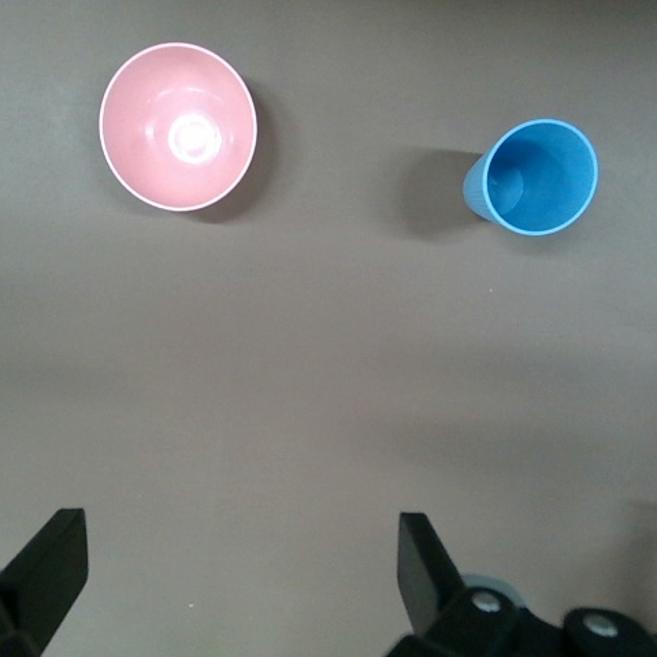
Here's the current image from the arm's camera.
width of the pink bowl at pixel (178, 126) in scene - 13.5 cm
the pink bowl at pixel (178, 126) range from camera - 49.6 cm
